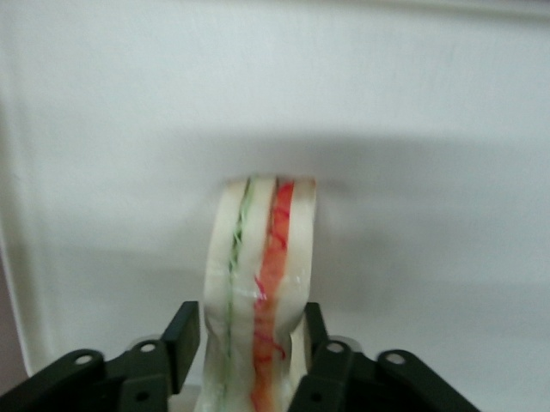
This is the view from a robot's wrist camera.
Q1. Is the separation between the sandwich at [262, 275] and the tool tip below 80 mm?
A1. Yes.

